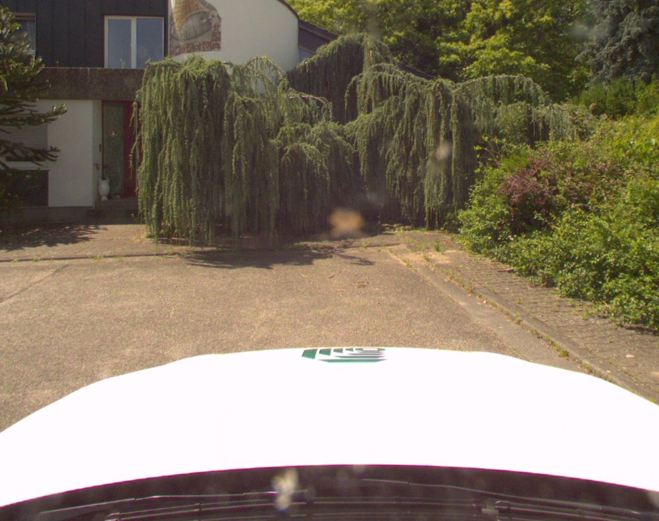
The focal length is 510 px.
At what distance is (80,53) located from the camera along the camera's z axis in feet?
42.8

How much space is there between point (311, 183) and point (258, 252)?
6.03 ft

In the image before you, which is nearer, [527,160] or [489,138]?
[527,160]

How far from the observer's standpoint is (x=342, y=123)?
12090 millimetres

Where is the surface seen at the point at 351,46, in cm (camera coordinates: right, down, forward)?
(55, -528, 1219)

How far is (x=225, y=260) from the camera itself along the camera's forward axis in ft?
26.3

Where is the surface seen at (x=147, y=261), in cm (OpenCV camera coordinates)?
(-278, -1, 806)

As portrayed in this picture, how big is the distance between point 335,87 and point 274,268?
617 centimetres

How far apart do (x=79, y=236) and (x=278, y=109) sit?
4778 mm

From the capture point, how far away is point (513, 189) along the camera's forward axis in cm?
685

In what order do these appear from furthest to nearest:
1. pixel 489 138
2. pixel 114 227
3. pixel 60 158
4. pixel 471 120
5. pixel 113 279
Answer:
pixel 60 158, pixel 114 227, pixel 471 120, pixel 489 138, pixel 113 279

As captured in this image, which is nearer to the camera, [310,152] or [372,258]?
[372,258]

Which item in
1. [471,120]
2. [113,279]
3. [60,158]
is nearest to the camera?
[113,279]

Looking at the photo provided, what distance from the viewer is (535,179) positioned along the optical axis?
22.6ft

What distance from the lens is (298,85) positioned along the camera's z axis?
11717mm

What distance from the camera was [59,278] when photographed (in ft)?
23.6

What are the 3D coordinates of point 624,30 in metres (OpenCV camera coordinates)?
(13.37, -10.12, 21.46)

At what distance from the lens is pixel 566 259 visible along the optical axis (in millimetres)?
6106

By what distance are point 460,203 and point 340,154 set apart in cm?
255

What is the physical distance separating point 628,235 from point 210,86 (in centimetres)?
627

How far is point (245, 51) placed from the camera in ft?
39.6

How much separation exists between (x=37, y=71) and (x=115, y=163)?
2764mm

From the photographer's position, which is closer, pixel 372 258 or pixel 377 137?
pixel 372 258
